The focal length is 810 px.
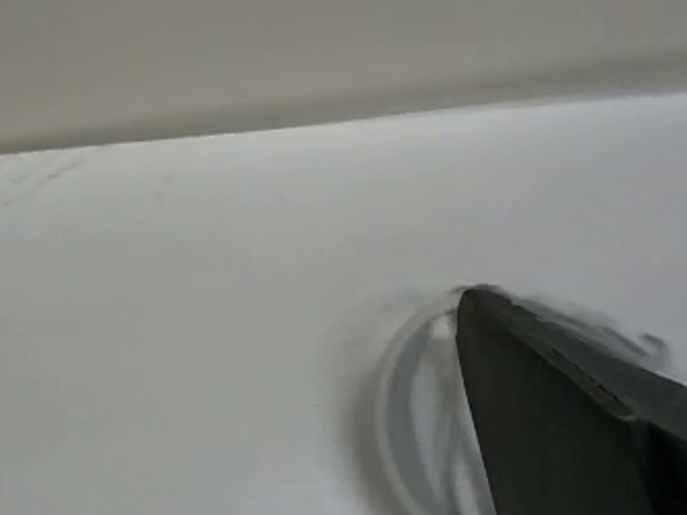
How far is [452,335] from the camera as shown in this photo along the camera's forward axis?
0.644m

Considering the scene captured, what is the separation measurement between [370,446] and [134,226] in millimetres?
262

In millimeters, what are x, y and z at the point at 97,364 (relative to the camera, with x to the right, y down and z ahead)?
(-185, 80, 592)

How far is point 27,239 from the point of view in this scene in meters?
0.641

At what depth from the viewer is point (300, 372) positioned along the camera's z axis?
61.0 centimetres

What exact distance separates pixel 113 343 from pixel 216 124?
236 millimetres

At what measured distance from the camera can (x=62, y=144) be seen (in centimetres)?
69.9

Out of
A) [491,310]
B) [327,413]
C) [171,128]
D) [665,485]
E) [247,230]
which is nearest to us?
[665,485]

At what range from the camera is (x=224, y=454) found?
1.866ft

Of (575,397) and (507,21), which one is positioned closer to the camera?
(575,397)

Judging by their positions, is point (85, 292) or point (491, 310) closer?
point (491, 310)

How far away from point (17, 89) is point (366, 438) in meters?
0.395

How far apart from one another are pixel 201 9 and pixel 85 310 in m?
0.255

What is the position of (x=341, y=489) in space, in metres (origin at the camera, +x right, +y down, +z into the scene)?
(-0.002, 0.160, 0.567)

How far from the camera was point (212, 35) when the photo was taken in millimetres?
645

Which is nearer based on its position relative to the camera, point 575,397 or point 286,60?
point 575,397

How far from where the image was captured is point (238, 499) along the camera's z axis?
55.3 cm

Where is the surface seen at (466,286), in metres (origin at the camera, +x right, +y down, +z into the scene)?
(0.099, 0.023, 0.671)

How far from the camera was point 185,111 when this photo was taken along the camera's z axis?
71.0cm

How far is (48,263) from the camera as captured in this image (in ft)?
2.072

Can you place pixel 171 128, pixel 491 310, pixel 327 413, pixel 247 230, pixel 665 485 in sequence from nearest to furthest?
pixel 665 485
pixel 491 310
pixel 327 413
pixel 247 230
pixel 171 128

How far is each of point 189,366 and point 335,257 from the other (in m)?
0.152

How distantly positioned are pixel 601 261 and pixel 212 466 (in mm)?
368
